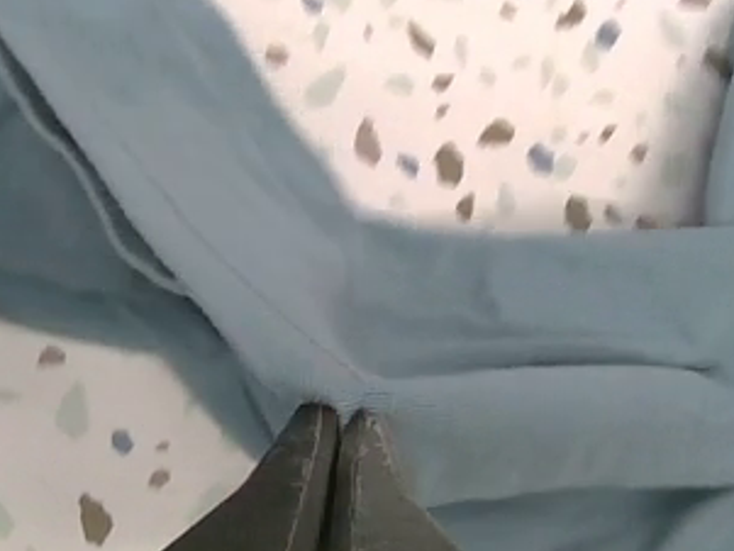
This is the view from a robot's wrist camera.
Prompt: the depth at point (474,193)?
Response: 44.2 centimetres.

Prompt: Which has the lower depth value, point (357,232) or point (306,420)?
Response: Point (306,420).

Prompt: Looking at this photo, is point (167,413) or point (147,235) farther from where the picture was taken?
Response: Point (167,413).

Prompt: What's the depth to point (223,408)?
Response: 38.5 centimetres.

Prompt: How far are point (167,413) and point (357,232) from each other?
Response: 10.6 centimetres.

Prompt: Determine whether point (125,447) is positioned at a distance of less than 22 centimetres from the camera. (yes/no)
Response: No.

